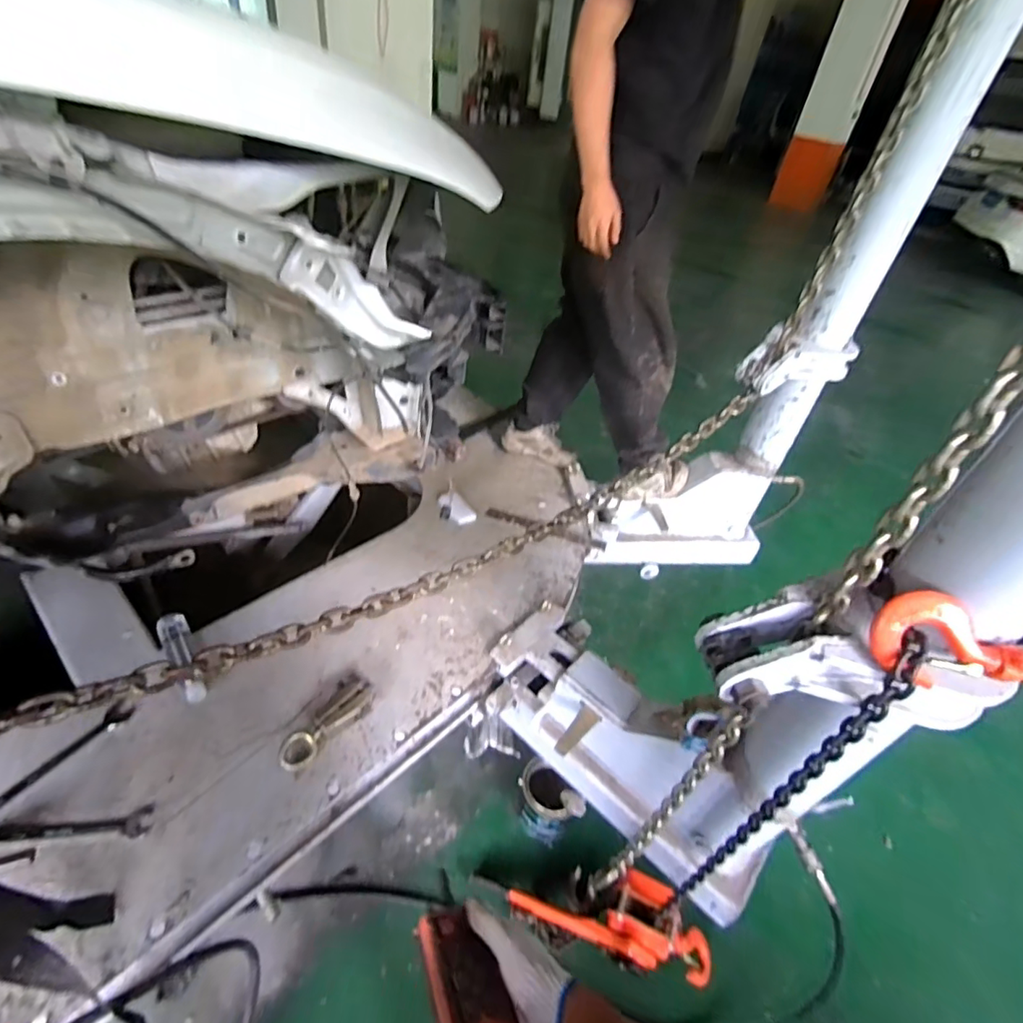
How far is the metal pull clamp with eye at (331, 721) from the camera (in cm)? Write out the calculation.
Endpoints: (368, 681), (284, 768)
Actual size ≈ 23.2 cm
Size in the image = √((368 − 284)² + (768 − 681)²) = 121 px
Focal length ≈ 550 px
Distance from the camera = focal length × actual size ÷ size in the image = 550 × 23.2 ÷ 121 = 105.5 cm
